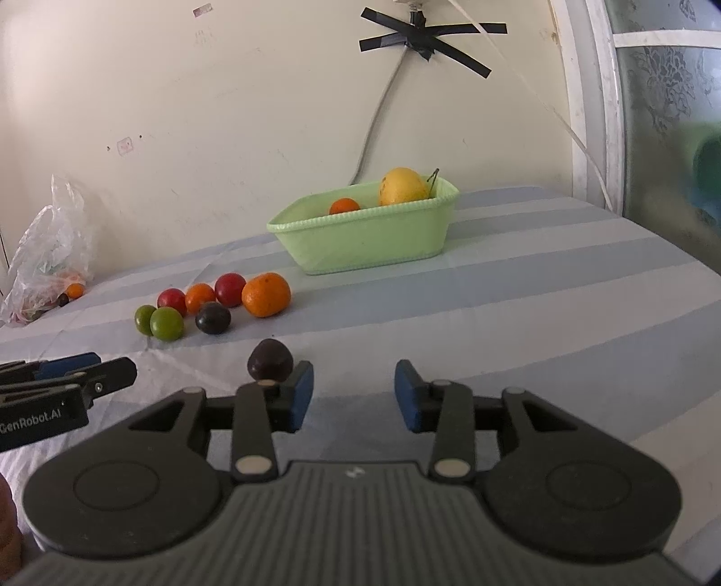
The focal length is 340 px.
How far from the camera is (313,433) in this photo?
0.485 feet

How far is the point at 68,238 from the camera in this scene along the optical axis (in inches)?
17.41

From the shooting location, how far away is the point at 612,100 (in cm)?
33.8

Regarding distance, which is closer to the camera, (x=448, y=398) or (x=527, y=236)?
(x=448, y=398)

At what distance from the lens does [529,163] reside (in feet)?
1.53

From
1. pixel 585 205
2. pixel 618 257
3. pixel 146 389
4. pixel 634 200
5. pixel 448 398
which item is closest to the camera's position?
pixel 448 398

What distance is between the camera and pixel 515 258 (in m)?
0.25

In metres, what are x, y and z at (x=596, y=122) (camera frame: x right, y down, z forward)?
(0.387, -0.270, 0.381)

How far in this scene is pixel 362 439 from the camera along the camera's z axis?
14.0cm

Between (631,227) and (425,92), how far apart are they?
1.090 ft

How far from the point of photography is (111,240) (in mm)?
512

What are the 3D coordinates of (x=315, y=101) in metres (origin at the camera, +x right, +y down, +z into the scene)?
(-0.056, -0.273, 0.424)

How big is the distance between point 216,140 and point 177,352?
1.177ft

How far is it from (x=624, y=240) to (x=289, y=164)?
1.458ft

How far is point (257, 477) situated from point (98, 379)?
0.15 meters

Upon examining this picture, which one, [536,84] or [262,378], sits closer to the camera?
[262,378]

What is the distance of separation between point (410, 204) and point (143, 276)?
416mm

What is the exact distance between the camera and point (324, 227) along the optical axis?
265 millimetres

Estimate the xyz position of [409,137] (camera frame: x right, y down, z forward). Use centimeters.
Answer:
(8.1, -22.6, 45.2)

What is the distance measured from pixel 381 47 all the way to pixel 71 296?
0.64 meters

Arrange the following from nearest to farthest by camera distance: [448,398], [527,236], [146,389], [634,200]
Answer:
[448,398] < [146,389] < [527,236] < [634,200]

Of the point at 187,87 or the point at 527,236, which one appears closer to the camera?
the point at 527,236

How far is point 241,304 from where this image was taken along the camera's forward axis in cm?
27.9
